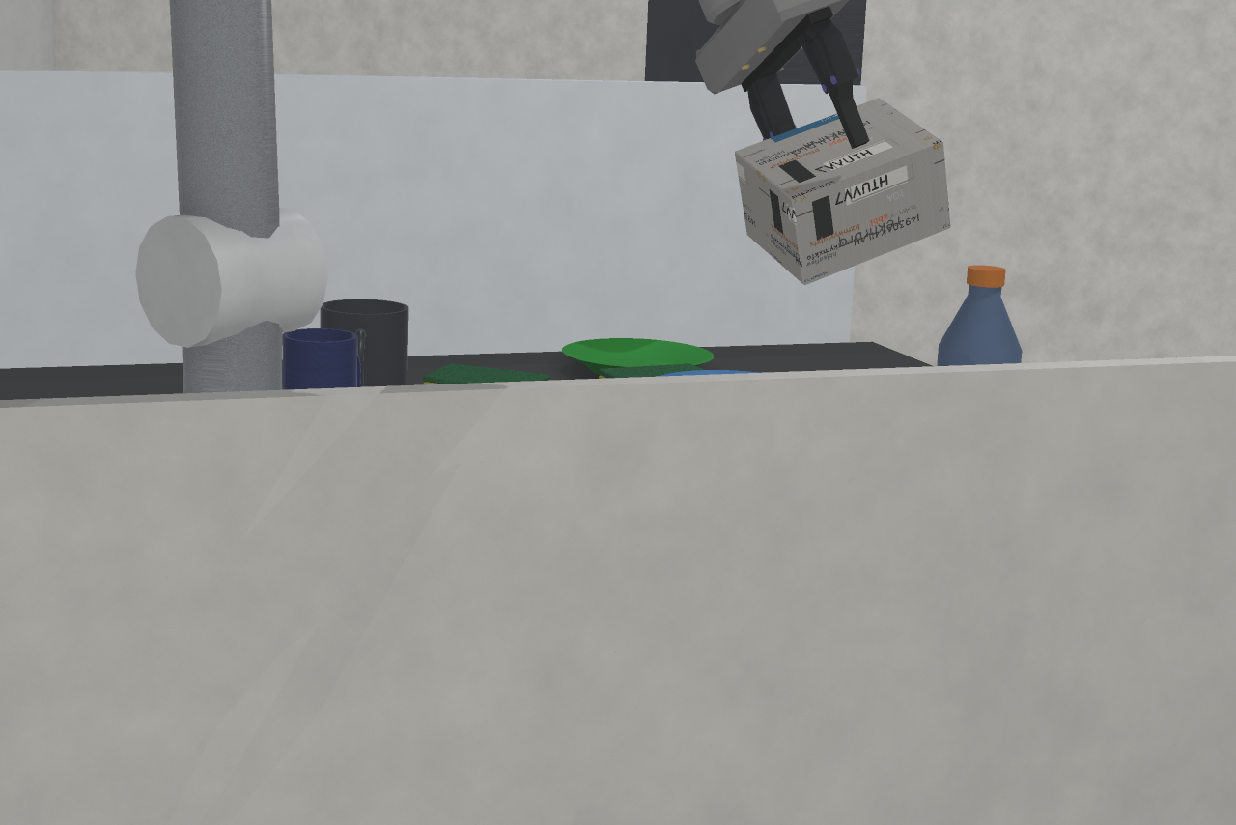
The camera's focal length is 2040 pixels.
Q1. Am I right that the box seen at column 843, row 191 is closer to the camera than the plate seen at column 634, row 353, or not?
A1. Yes.

Q2. Is it more than 0.7 m from the camera to the point at column 716, row 608?
A2. Yes.

Q3. From this vantage point, how far off is the point at column 211, row 350?
A3. It's roughly 1.51 m from the lens.

Q4. How far away does the point at column 734, row 608 sit from the point where this was shot?
A4. The camera is 1.37 m from the point at column 734, row 608.

Q5. How far off is the point at column 879, row 188 from whoever took this picture?
A5. It's 1.16 m away.

Q6. Tell me the distance between the point at column 877, row 79 and the box seen at column 843, row 191.
A6. Somewhere around 4.08 m.

Q7. The point at column 252, row 385 is how far from the camera?
A7. It's roughly 1.52 m from the lens.

Q8. From the camera's point of view, is the point at column 596, row 349 or the point at column 877, row 79 farther away?
A8. I'd go with the point at column 877, row 79.

